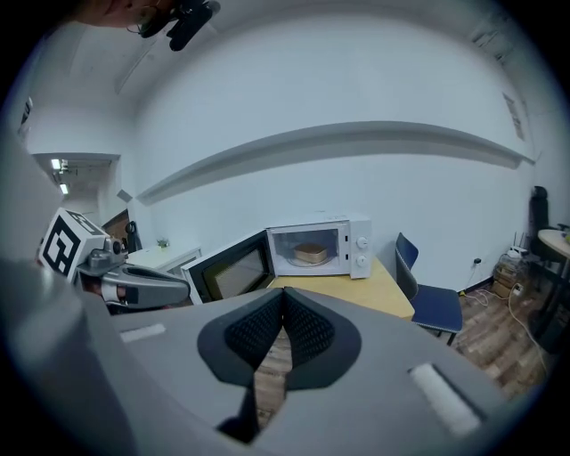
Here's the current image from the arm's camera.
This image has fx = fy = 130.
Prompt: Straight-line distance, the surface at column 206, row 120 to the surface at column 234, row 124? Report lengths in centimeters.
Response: 31.6 cm

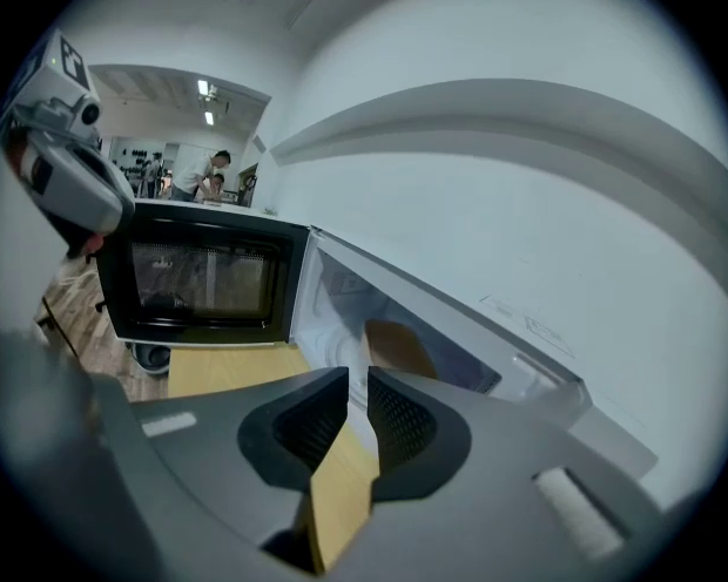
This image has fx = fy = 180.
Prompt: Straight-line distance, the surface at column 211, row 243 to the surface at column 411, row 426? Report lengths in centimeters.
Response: 30.2 cm

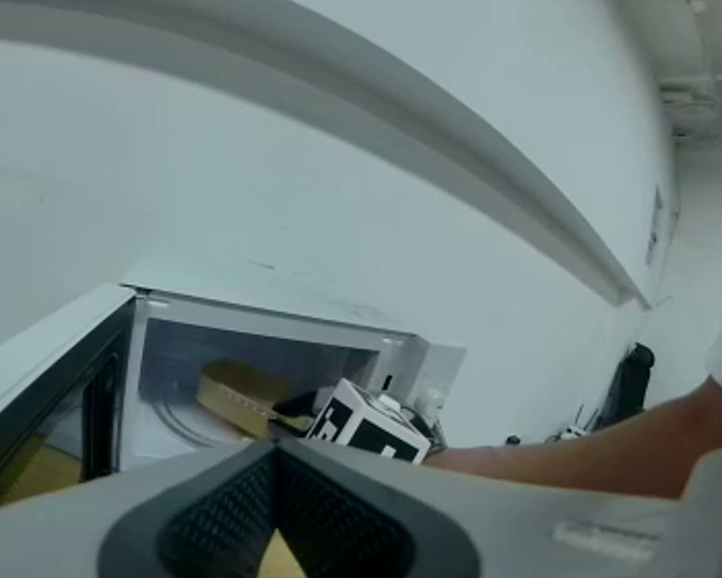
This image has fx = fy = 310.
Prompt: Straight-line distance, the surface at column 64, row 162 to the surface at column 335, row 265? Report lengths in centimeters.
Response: 66.2 cm

